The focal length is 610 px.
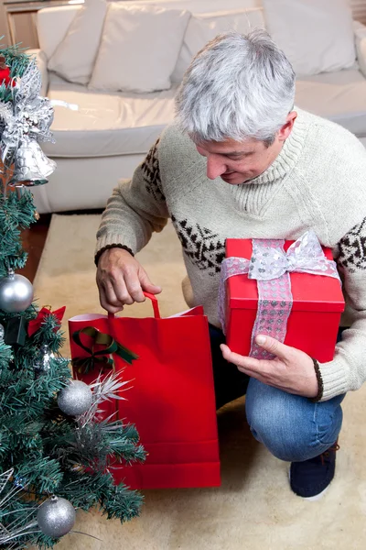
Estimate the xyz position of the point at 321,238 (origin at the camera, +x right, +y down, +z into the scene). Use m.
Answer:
(0.27, -0.07, 1.18)

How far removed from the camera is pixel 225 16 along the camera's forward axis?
3064 millimetres

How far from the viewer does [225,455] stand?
5.09 feet

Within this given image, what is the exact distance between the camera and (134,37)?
2926 millimetres

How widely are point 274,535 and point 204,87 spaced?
3.18ft

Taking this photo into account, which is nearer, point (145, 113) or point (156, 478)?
point (156, 478)

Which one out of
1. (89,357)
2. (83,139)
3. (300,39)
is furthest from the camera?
(300,39)

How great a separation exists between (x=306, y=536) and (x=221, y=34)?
3.47 feet

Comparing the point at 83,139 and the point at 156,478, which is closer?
the point at 156,478

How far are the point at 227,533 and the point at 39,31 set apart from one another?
2.60m

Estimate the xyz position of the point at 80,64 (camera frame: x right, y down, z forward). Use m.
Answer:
(-0.50, -1.02, 2.99)

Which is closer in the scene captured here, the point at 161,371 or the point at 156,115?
the point at 161,371

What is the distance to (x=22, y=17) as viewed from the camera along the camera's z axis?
3.76 m

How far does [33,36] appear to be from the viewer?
381 centimetres

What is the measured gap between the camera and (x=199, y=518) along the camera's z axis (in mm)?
1407

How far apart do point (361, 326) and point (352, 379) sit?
0.37ft

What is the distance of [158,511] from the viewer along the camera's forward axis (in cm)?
142

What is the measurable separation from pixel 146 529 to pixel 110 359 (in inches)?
17.3

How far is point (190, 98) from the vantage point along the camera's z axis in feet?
3.26

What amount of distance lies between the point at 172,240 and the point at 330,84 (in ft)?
3.69

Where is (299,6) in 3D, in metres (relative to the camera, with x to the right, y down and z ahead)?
(0.58, -1.32, 3.04)

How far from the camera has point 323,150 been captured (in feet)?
3.83

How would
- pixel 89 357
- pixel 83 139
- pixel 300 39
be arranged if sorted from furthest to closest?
pixel 300 39, pixel 83 139, pixel 89 357
